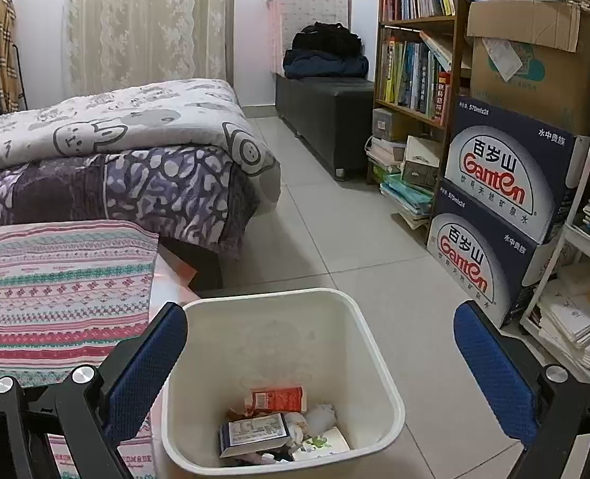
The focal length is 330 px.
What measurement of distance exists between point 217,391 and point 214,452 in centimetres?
10.3

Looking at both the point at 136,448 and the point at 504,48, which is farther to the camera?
the point at 504,48

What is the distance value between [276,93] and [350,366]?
2.362 metres

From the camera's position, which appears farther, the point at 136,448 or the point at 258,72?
the point at 258,72

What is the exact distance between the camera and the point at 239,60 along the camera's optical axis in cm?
227.4

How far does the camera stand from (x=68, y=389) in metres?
0.061

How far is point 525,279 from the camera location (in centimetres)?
57.1

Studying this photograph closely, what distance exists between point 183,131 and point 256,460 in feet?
2.031

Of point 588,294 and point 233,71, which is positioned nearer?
point 588,294

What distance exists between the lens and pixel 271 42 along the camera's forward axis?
2.087 m

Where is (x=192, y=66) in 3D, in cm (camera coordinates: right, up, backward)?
(-82.9, 132.7, -223.8)

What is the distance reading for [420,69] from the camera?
91.1 centimetres

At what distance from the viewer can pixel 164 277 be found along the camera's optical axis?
443 mm

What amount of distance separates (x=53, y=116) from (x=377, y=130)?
140.0cm

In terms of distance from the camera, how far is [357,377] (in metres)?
0.376

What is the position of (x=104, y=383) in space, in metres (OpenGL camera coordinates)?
(-0.050, -0.038, -0.069)

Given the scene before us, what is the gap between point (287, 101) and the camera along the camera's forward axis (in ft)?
6.504
